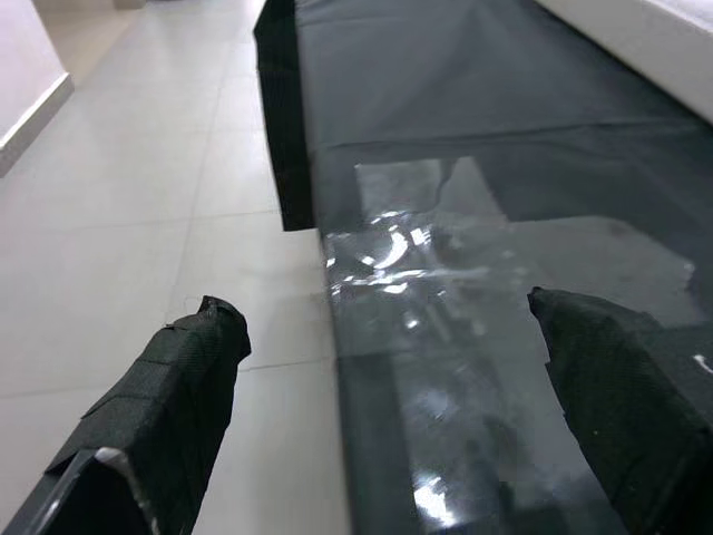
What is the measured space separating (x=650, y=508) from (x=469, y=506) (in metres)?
0.06

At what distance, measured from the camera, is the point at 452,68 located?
0.29 m

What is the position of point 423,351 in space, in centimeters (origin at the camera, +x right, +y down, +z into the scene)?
(2.1, 2.7, 15.2)

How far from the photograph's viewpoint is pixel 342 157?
0.768 feet

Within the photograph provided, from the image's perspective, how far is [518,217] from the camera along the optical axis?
19.3cm

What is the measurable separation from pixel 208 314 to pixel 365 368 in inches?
2.67

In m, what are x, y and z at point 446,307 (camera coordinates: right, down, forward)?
(0.030, 0.013, 0.164)

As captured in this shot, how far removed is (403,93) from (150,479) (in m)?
0.26

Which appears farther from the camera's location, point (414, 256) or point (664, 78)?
point (664, 78)

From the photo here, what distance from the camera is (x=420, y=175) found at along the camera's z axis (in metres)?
0.22

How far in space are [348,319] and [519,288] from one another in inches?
2.51

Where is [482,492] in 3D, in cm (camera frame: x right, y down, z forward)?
(3.2, 5.8, 11.9)

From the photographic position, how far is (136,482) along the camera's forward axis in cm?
6.0

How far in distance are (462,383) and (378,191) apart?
0.10m

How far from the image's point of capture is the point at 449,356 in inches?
5.91

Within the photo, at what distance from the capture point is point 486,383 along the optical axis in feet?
0.47

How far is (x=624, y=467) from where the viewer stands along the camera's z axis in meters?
0.07

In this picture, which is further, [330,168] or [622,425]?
[330,168]

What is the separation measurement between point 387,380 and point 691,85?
0.811ft

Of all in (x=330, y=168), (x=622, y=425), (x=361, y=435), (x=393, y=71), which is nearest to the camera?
(x=622, y=425)

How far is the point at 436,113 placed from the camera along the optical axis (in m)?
0.26

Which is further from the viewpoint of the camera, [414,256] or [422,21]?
[422,21]

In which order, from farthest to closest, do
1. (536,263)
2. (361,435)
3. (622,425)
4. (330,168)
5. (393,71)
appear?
(393,71), (330,168), (536,263), (361,435), (622,425)
